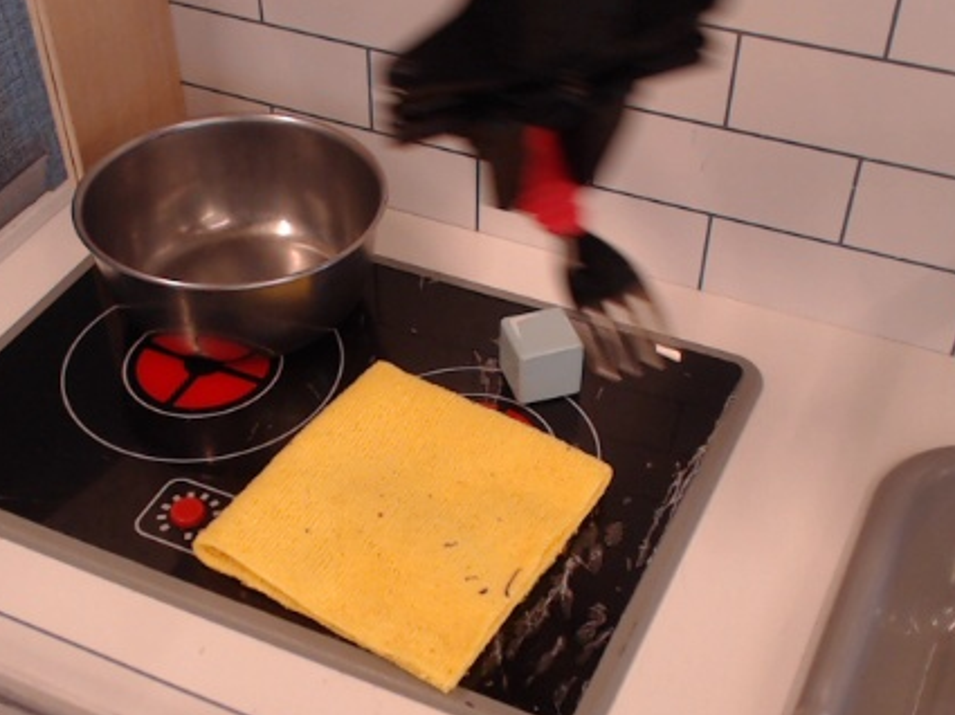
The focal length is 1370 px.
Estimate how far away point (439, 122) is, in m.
0.399
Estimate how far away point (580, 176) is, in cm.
44.1
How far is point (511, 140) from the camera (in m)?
0.403
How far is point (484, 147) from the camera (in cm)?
40.6
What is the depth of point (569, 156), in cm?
44.6
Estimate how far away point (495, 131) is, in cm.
39.6
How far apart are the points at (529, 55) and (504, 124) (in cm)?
2.5
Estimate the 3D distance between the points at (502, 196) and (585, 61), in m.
0.060
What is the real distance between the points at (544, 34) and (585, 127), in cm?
5.9
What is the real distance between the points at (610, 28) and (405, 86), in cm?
5.8
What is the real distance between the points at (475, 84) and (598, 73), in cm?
4.6
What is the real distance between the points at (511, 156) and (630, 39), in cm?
4.8
